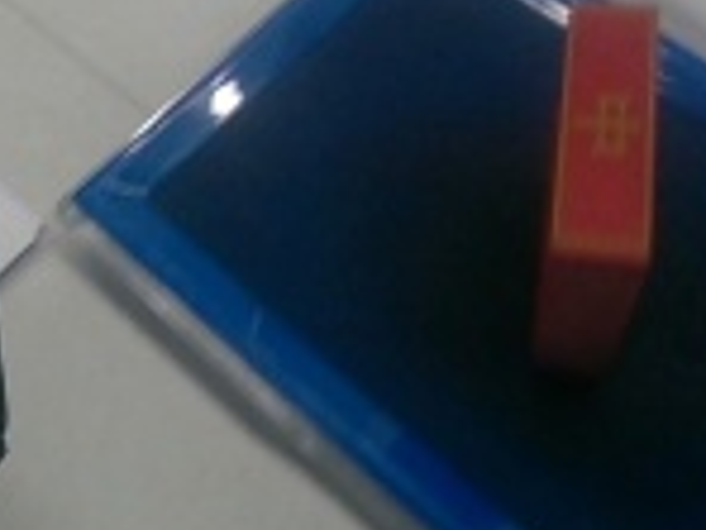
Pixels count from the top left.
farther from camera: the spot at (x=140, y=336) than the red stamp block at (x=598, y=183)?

Yes.

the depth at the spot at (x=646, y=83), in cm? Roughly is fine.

Around 11 cm.

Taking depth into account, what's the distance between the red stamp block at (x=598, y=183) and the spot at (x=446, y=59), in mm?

Around 64 mm.

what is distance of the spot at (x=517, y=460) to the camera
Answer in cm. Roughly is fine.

Around 14 cm.

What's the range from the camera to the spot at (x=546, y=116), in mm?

Around 159 mm.

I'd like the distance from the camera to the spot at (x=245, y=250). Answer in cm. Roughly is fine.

Around 16 cm.

